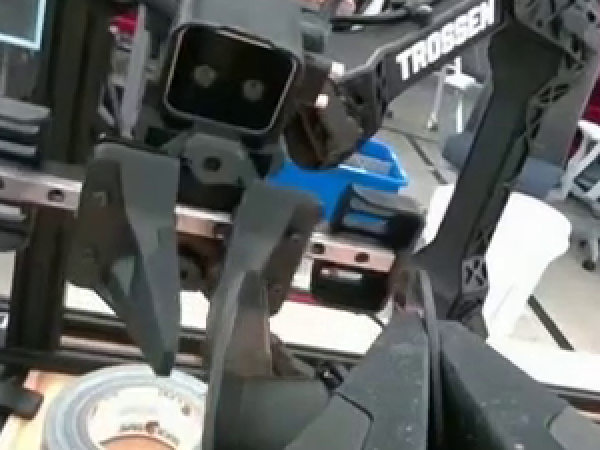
From the point at 485,295 to the grey tape roll located at 137,435 it is 13.1 in.
The photo places the grey tape roll located at 137,435 at a depth of 20.4 in.
From the lens, the point at 475,171 is about 21.8 in away.
Of the point at 561,391 and the point at 9,317, the one with the larger depth is the point at 561,391.
The straight-line distance between the point at 9,317 and the point at 321,39 is 16.4 in.
